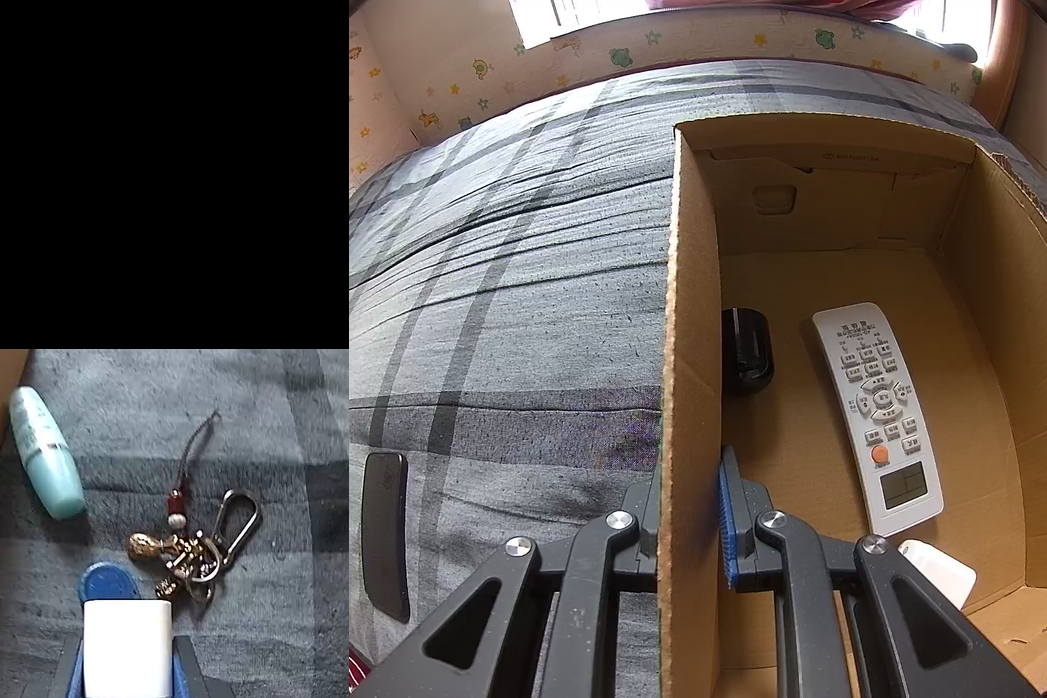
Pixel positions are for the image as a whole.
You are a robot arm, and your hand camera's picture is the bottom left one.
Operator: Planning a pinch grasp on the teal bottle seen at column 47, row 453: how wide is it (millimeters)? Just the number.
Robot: 26
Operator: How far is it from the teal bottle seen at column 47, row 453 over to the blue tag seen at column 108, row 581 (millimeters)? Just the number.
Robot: 72
